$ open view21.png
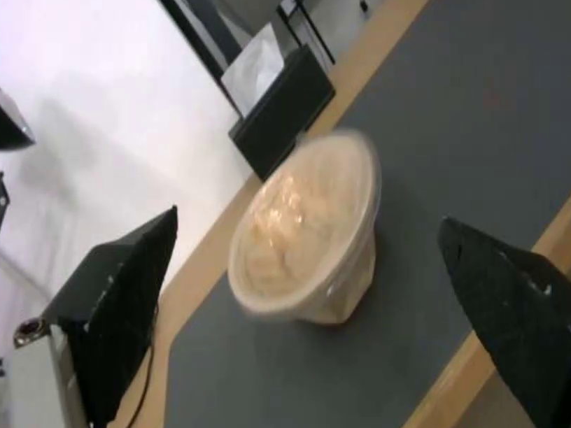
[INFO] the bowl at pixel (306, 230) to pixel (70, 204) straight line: 0.617m
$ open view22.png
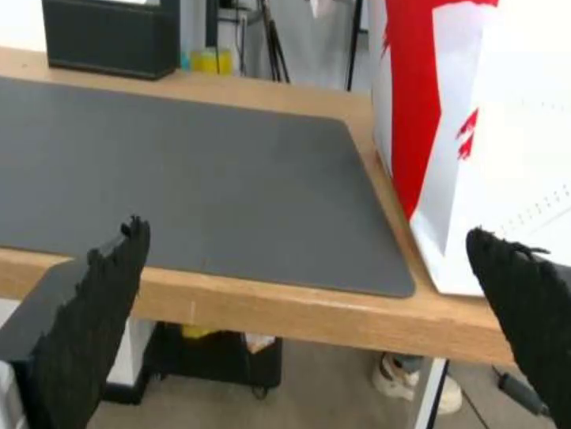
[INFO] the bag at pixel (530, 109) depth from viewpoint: 0.207m
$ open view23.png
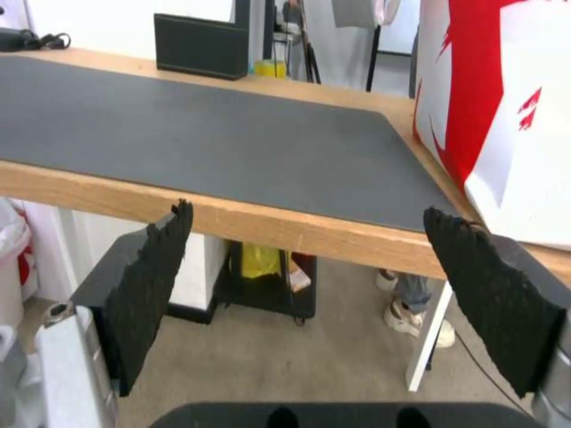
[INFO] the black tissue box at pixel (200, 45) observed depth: 0.679m
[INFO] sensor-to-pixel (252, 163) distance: 0.301m
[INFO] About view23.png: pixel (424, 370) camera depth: 1.121m
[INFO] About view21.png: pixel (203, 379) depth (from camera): 0.403m
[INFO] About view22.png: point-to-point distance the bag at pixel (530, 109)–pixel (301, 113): 0.428m
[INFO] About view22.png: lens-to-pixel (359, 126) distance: 0.577m
